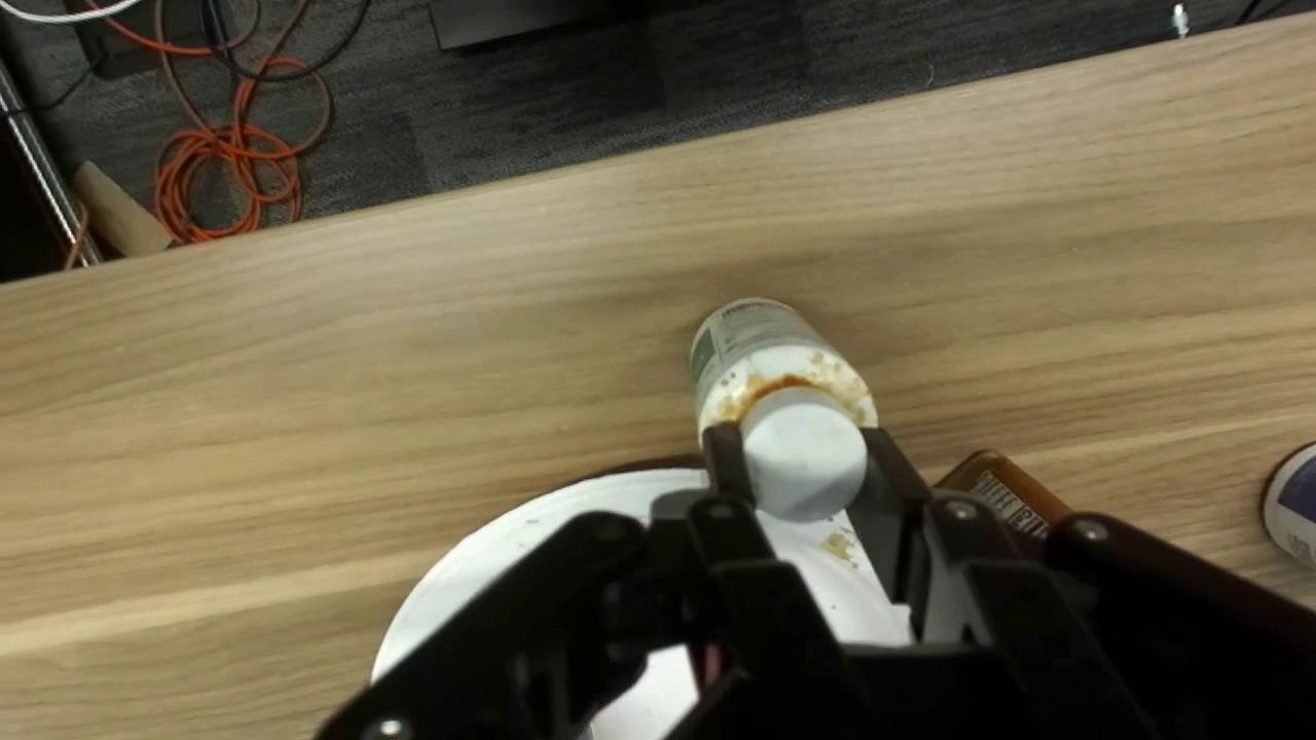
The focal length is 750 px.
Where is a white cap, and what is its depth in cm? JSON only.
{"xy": [806, 453], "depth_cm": 15.6}
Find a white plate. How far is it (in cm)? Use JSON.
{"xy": [819, 546], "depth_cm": 25.0}
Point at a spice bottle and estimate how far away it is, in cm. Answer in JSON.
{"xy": [778, 386], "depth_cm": 17.2}
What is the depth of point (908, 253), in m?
0.245
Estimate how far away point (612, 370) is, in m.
0.255
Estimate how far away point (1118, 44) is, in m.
1.224
